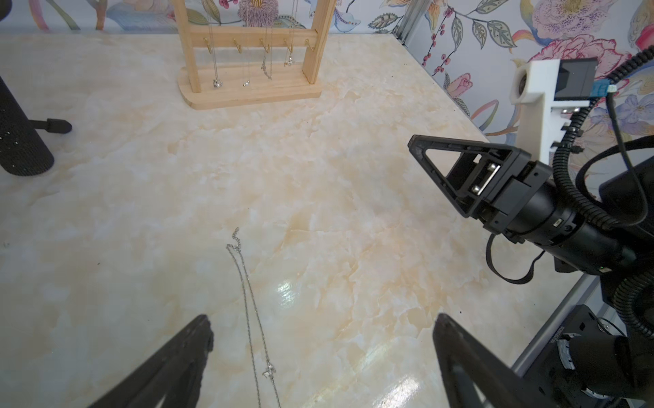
[INFO] the pale wooden jewelry display stand at column 294, row 82 side-to-side offset (cm): left: 6
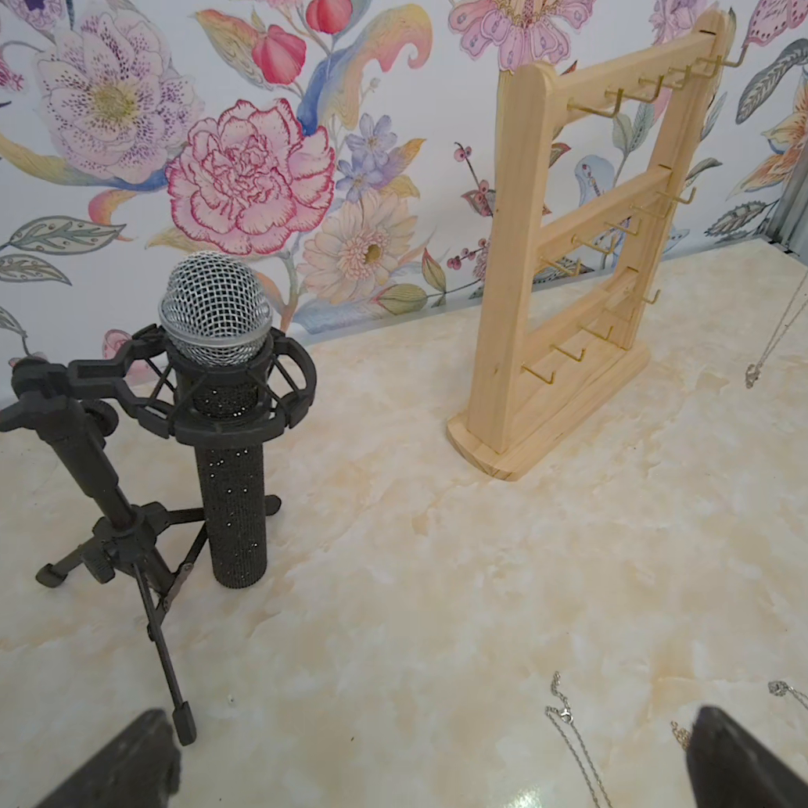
[INFO] the microphone tripod at column 63, row 410 side-to-side offset (cm): left: 17
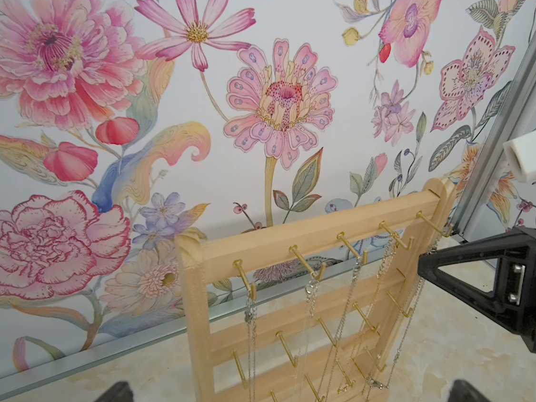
[INFO] the jewelry display stand at column 213, row 260 side-to-side offset (cm): left: 5
